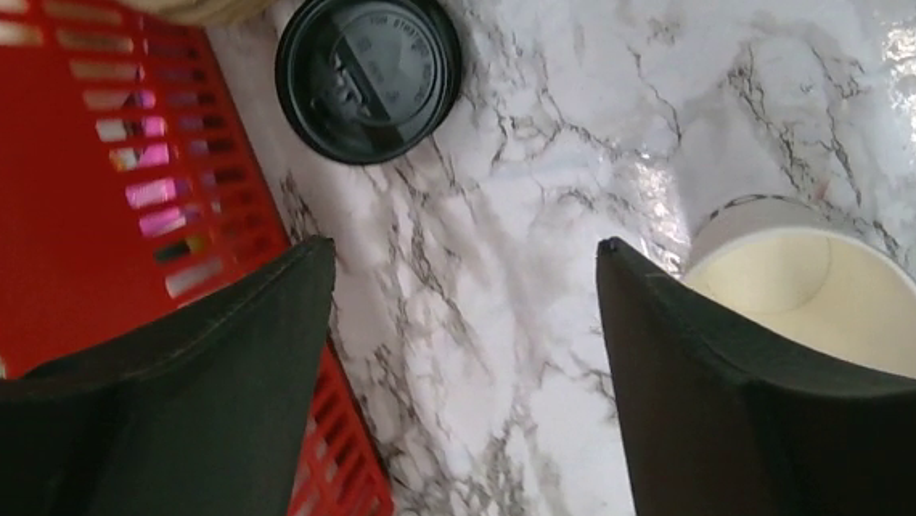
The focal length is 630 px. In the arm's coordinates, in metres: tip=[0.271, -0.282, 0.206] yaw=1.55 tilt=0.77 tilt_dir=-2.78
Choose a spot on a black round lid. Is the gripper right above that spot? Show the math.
Black round lid: pixel (370, 50)
Going straight down, the gripper lands at: (605, 150)
Offset right in the image ≈ -0.116 m
Offset up in the image ≈ 0.052 m
Image right, in the arm's axes = (cos(yaw), sin(yaw)) = (cos(1.55), sin(1.55)) = (0.021, 1.000)
Image up, in the arm's axes = (-sin(yaw), cos(yaw)) = (-1.000, 0.021)
Move = offset right × image right + offset up × image up = -0.116 × (0.021, 1.000) + 0.052 × (-1.000, 0.021) = (-0.054, -0.115) m
Target = tip + move = (0.271, -0.282) + (-0.054, -0.115) = (0.217, -0.397) m
Distance to move = √((-0.054)² + (-0.115)²) = 0.127 m
Lined up (within 0.02 m)? 0.127 ≥ 0.02, so no
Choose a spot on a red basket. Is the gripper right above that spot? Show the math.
Red basket: pixel (124, 203)
Going straight down, the gripper lands at: (605, 150)
Offset right in the image ≈ -0.195 m
Offset up in the image ≈ -0.017 m
Image right, in the arm's axes = (cos(yaw), sin(yaw)) = (cos(1.55), sin(1.55)) = (0.021, 1.000)
Image up, in the arm's axes = (-sin(yaw), cos(yaw)) = (-1.000, 0.021)
Move = offset right × image right + offset up × image up = -0.195 × (0.021, 1.000) + (-0.017) × (-1.000, 0.021) = (0.013, -0.195) m
Target = tip + move = (0.271, -0.282) + (0.013, -0.195) = (0.284, -0.477) m
Distance to move = √(0.013² + (-0.195)²) = 0.195 m
Lined up (within 0.02 m)? 0.195 ≥ 0.02, so no
